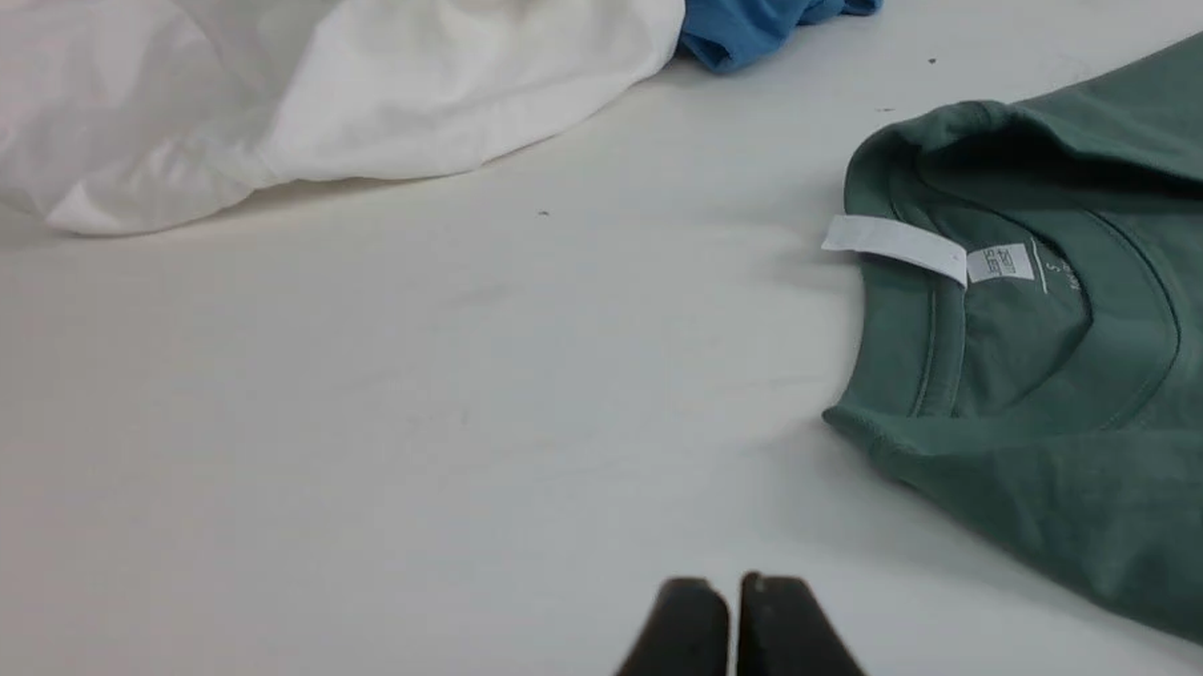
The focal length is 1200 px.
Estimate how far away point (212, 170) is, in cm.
39.7
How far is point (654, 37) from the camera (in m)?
0.474
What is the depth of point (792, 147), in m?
0.446
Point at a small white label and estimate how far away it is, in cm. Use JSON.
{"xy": [872, 236], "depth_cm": 37.5}
